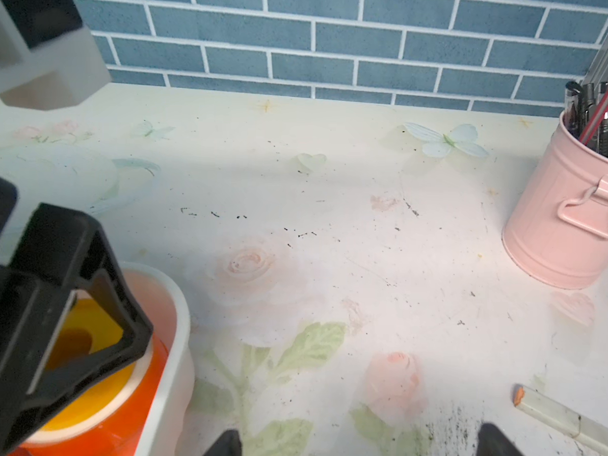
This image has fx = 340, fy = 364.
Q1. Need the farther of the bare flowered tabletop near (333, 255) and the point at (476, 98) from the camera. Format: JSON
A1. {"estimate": "point at (476, 98)"}

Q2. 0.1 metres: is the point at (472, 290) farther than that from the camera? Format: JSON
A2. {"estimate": true}

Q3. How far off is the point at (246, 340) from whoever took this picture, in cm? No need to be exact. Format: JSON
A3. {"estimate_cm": 26}

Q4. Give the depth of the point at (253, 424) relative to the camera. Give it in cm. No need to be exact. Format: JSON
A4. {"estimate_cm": 22}

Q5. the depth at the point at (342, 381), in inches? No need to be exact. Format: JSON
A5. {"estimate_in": 9}

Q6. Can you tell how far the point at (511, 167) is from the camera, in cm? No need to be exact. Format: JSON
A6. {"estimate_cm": 41}

